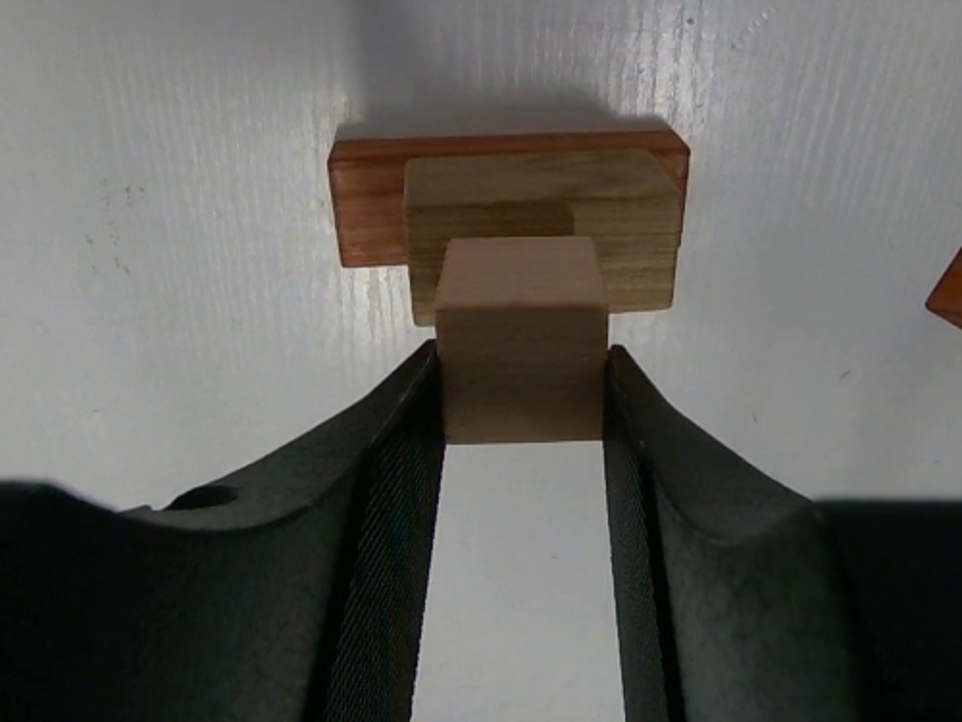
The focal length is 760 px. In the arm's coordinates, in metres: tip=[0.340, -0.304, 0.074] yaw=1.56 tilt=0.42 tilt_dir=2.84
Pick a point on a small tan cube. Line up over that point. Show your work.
Small tan cube: at (522, 307)
Spot straight below the gripper: (525, 358)
Gap right in the picture: about -0.001 m
Gap up in the picture: about 0.019 m
Picture right, in the arm's axes = (cos(yaw), sin(yaw)) = (cos(1.56), sin(1.56)) = (0.011, 1.000)
Picture up, in the arm's axes = (-sin(yaw), cos(yaw)) = (-1.000, 0.011)
Move = gap right * picture right + gap up * picture up = -0.001 * (0.011, 1.000) + 0.019 * (-1.000, 0.011) = (-0.019, -0.001) m
Goal = tip + move = (0.340, -0.304) + (-0.019, -0.001) = (0.321, -0.305) m
Length of the move = sqrt((-0.019)^2 + (-0.001)^2) = 0.019 m
Lined up already (within 0.02 m)? 0.019 < 0.02, so yes
